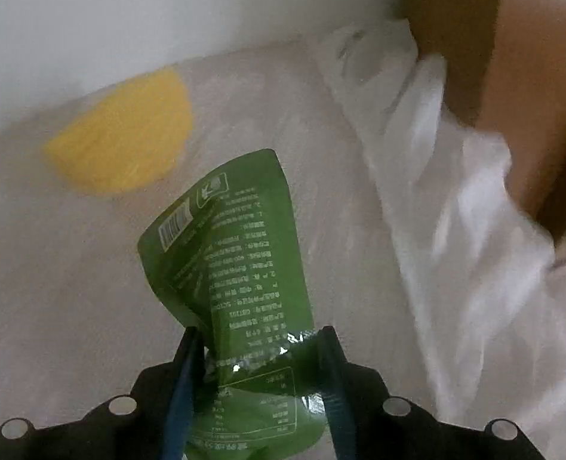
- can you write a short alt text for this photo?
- A dark gripper holds a green packet with printed text above a pale cloth, with a blurry yellow object nearby.
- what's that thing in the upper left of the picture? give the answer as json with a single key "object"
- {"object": "blurry yellow object"}
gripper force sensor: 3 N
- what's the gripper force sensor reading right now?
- The gripper force sensor reads 3 N.
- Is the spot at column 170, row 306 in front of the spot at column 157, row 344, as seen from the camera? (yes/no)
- Yes.
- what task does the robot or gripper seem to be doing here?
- It seems to be picking up or moving a packaged item over a pale cloth surface.
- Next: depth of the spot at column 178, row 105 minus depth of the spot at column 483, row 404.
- 0.062 m.
